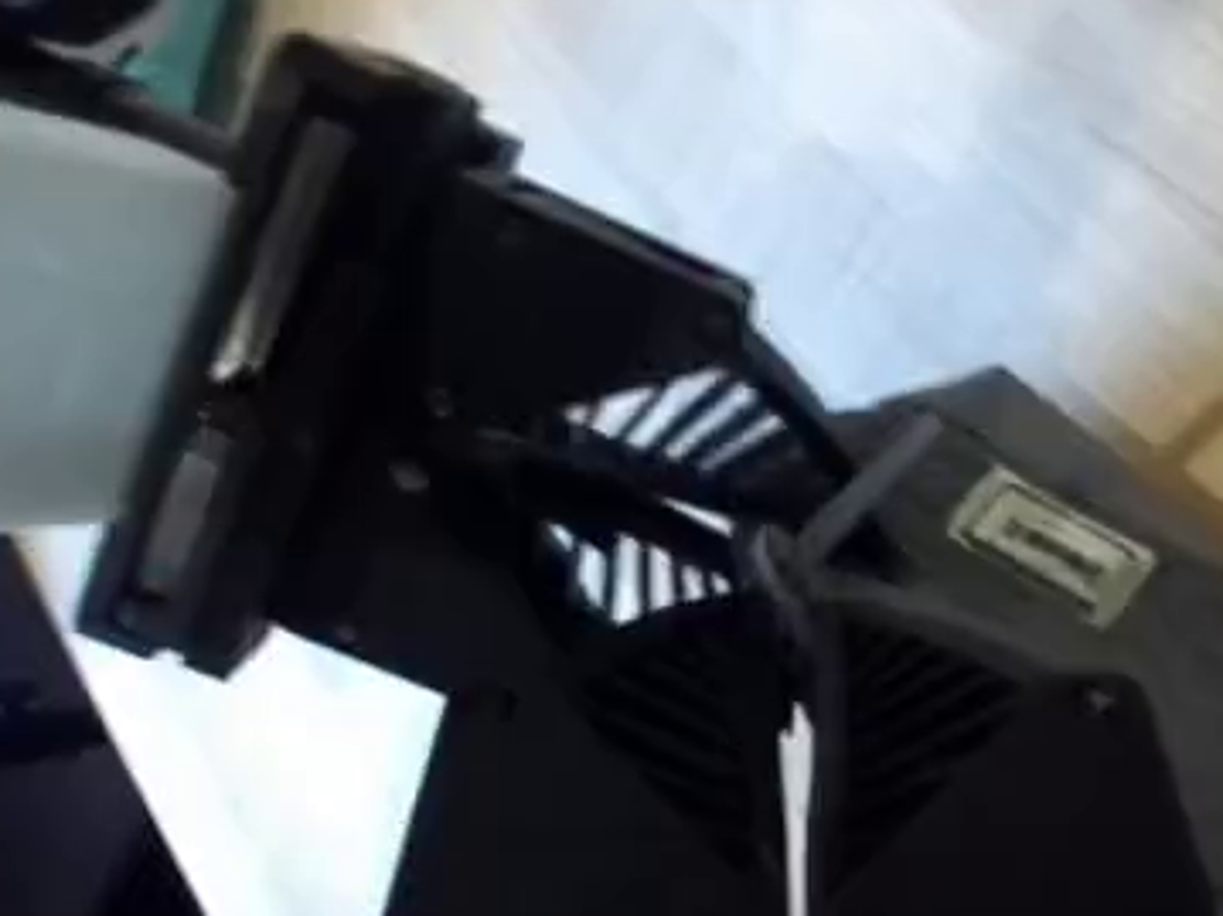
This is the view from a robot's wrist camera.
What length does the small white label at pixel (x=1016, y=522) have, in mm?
It measures roughly 38 mm.
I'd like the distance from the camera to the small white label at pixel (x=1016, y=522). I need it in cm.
Maybe 24.7 cm.
